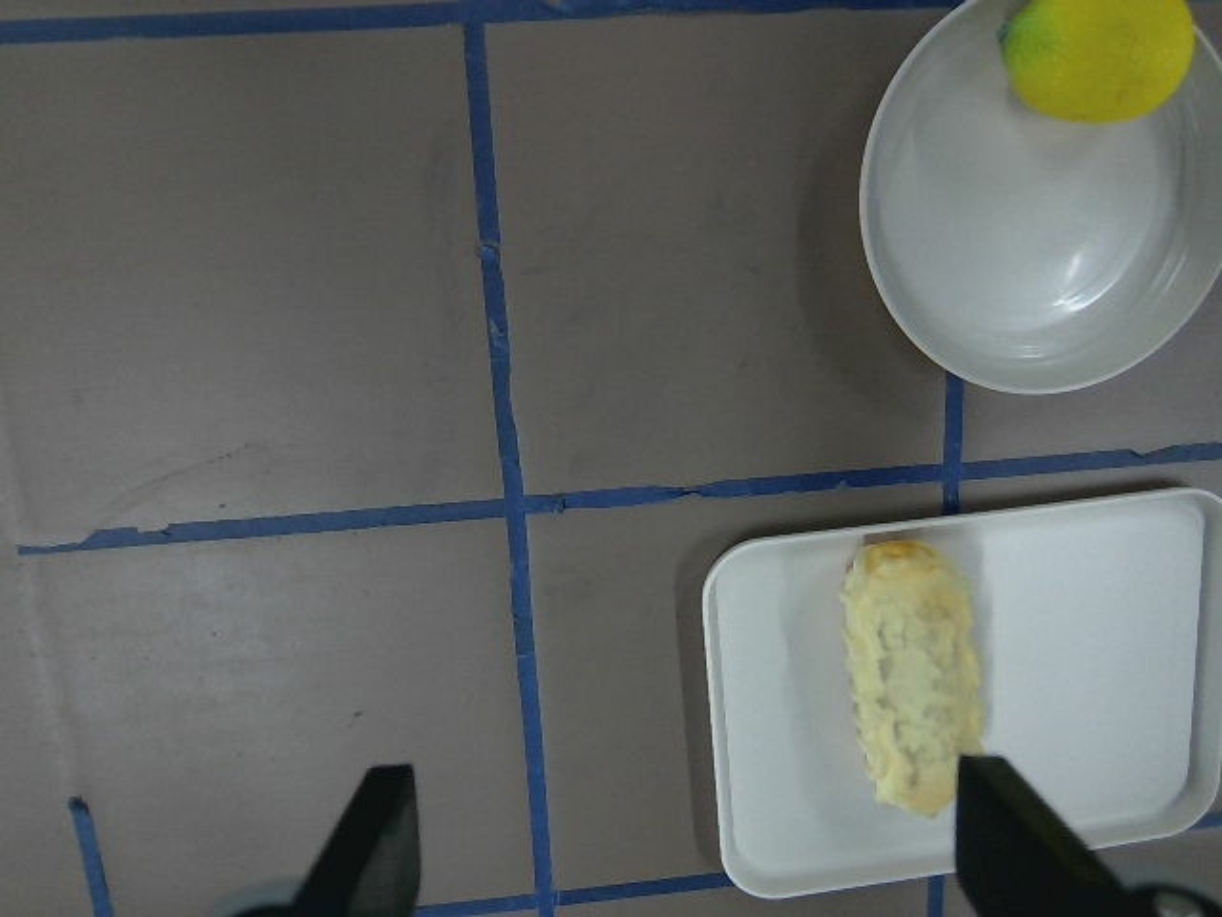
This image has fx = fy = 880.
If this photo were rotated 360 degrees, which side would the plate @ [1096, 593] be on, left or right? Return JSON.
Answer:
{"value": "right"}
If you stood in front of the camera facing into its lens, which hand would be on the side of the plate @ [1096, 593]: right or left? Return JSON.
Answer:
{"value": "left"}
